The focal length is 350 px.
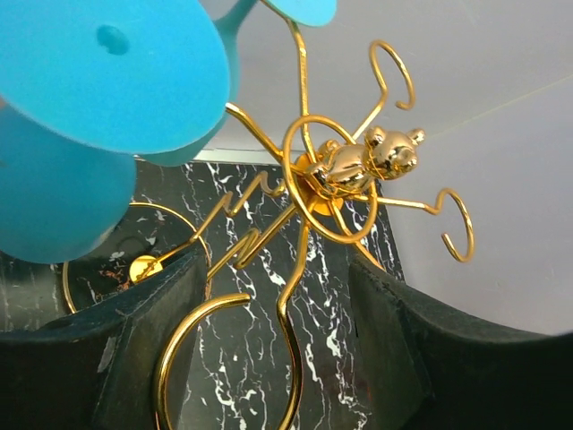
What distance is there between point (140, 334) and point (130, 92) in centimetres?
6.8

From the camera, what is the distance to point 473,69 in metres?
0.48

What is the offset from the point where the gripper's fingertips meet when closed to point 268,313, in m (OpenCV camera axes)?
(-0.014, 0.111, 0.327)

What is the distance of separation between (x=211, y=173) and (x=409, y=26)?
0.29 m

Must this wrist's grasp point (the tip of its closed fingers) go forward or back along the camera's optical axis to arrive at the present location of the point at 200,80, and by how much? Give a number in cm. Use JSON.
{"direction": "back", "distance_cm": 3.3}

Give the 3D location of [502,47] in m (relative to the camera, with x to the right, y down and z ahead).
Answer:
(0.282, -0.215, 0.438)

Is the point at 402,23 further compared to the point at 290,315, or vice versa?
the point at 290,315

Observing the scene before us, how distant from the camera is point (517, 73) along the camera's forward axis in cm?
51.2

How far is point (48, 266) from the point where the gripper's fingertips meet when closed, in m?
0.29

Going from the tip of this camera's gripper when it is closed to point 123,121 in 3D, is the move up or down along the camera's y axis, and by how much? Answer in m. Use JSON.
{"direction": "up", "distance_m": 0.046}

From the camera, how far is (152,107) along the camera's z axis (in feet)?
0.35

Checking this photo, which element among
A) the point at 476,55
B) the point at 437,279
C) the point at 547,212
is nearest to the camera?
the point at 476,55

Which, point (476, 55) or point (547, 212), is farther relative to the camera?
point (547, 212)

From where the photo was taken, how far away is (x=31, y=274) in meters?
0.33

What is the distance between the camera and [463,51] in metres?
0.43

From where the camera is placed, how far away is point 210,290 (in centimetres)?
43.2

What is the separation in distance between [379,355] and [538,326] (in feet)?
2.04

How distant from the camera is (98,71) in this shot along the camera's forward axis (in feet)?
0.32

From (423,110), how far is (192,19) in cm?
54.5

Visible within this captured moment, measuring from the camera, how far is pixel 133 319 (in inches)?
3.14

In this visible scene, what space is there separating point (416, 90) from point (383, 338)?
492 mm

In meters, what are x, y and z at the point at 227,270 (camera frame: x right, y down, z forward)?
(-0.068, 0.068, 0.455)

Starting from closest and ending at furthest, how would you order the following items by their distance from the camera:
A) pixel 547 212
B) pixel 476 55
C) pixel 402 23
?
pixel 402 23, pixel 476 55, pixel 547 212

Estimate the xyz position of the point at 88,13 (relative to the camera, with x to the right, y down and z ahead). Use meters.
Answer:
(-0.053, -0.057, 0.097)

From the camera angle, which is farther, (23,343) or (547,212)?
(547,212)

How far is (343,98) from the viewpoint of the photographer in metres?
0.48

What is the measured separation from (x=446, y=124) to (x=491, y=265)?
271 millimetres
